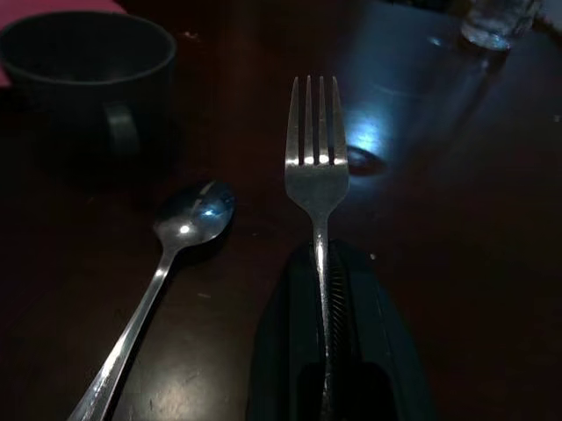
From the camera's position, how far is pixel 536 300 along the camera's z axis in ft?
0.659

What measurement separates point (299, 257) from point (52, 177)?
0.186 metres

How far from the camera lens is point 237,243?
0.192m

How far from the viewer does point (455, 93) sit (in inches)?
14.87

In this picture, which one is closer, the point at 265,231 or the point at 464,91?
the point at 265,231

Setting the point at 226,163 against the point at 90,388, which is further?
the point at 226,163

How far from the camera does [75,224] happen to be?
188mm

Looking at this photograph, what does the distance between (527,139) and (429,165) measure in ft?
0.427

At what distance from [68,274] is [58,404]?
59 mm

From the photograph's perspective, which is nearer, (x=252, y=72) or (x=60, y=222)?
(x=60, y=222)

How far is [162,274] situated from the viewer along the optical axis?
0.544 feet

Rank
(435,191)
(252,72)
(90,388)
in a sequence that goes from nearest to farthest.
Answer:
(90,388) → (435,191) → (252,72)

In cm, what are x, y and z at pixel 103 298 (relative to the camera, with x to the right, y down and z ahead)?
(-8.2, 4.2, 16.2)

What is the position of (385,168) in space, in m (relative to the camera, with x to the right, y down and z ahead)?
(0.077, -0.028, 0.262)

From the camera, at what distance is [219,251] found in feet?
0.616

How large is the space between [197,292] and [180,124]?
0.461 ft

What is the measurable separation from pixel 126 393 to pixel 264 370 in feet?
0.335

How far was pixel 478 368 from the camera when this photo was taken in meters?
0.168

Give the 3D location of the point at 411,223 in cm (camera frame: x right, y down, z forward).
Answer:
(8.4, 1.1, 22.7)

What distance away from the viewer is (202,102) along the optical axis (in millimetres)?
288

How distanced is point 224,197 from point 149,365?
9.2 centimetres

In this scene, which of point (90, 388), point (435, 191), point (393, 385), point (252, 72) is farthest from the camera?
point (252, 72)

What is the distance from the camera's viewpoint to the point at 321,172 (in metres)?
0.140
